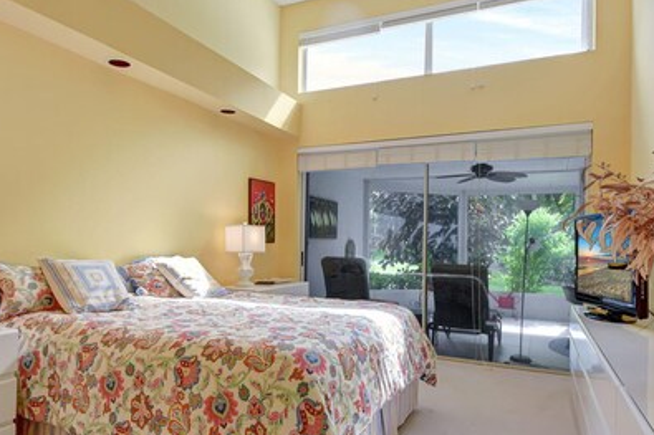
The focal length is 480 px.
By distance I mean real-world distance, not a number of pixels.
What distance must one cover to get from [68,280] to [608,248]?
9.27 feet

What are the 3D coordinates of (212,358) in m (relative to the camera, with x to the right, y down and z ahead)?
(-0.46, 0.57, 1.90)

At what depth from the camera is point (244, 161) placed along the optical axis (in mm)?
5029

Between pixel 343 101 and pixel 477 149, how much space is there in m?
1.47

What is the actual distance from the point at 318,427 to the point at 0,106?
8.50ft

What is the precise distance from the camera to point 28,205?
2.88 m

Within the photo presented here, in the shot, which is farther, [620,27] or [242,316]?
[620,27]

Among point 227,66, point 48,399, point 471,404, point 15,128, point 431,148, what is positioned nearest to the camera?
point 48,399

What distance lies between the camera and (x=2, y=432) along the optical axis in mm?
2040

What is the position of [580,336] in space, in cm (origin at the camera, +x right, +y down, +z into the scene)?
(140, 67, 279)

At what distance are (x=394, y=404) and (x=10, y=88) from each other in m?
2.94

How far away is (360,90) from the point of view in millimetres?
5180

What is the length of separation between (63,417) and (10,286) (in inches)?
34.4

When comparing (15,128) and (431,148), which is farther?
(431,148)

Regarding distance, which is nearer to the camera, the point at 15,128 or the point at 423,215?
the point at 15,128

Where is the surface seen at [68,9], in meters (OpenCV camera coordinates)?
(-1.53, -1.23, 2.78)

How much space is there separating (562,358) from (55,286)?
417 centimetres

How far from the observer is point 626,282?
274 centimetres

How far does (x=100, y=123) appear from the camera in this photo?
133 inches

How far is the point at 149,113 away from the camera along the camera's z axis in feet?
12.5

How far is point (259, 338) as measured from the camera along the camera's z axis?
2.00m

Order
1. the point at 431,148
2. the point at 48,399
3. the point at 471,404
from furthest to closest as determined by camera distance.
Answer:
1. the point at 431,148
2. the point at 471,404
3. the point at 48,399

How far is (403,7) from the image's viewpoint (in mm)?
5064
